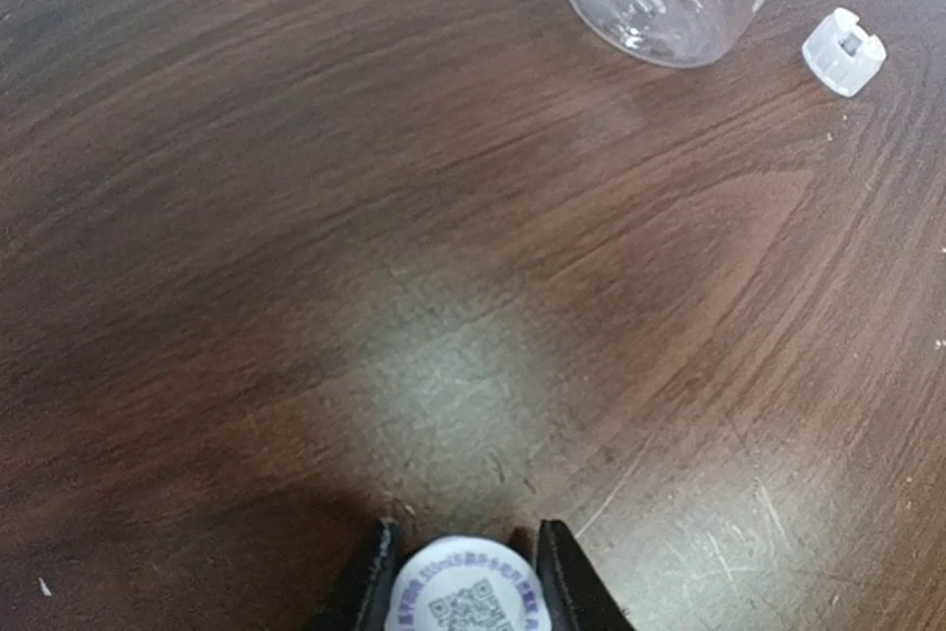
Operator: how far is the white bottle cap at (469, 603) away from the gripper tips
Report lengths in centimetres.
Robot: 1.3
